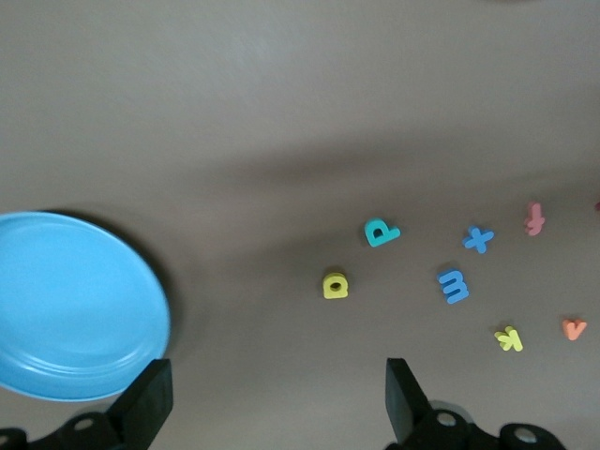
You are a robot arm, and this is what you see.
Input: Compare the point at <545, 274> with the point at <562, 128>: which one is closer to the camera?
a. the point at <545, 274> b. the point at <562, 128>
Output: b
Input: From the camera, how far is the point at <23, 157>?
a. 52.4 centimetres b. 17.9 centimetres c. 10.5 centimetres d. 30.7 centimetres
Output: d
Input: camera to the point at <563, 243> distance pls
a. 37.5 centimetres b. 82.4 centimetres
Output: a
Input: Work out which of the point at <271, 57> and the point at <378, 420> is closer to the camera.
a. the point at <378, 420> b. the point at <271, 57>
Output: b
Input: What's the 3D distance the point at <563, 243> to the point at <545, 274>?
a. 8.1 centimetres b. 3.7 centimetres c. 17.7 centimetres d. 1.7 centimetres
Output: b
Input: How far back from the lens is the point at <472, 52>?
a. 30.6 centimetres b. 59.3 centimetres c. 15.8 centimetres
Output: a
